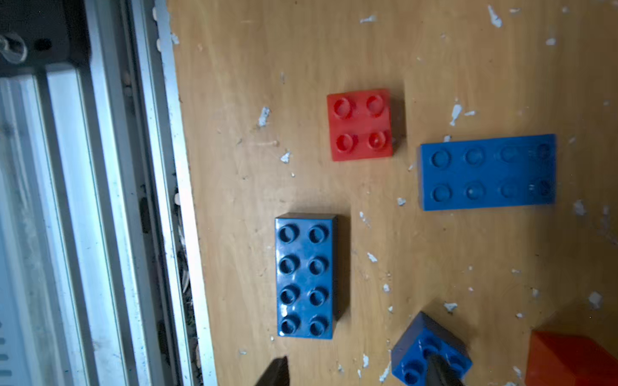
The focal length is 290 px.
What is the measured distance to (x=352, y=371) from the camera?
17.4 cm

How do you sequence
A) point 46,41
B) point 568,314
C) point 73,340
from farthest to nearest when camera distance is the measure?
point 73,340, point 46,41, point 568,314

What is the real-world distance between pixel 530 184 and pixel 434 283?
71mm

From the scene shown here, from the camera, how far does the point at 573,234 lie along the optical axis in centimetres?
13.7

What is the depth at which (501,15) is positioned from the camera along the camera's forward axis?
0.460 feet

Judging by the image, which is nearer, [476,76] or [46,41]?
[476,76]

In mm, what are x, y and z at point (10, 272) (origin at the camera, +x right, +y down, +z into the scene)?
(-197, 51, 221)

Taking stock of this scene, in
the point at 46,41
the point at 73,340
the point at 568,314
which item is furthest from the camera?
the point at 73,340

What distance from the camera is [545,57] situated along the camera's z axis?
0.136 metres

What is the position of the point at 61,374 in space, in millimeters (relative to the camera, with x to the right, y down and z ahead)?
(-170, 119, 220)

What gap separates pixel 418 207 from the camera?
0.157 metres

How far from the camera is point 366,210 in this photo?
6.49 inches

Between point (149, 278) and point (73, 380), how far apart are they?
83 millimetres

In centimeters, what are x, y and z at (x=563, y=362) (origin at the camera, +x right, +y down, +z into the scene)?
(12.3, 7.7, 11.9)

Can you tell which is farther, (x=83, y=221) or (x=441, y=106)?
(x=83, y=221)

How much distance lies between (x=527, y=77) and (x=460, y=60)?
36mm

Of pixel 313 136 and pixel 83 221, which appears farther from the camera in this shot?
pixel 83 221

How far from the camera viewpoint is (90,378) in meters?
0.217

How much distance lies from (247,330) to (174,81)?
0.160 m

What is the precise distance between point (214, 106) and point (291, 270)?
10.3 cm

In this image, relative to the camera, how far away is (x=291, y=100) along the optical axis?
17.1cm

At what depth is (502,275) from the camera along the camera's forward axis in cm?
14.7

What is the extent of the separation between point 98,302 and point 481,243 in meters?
0.250
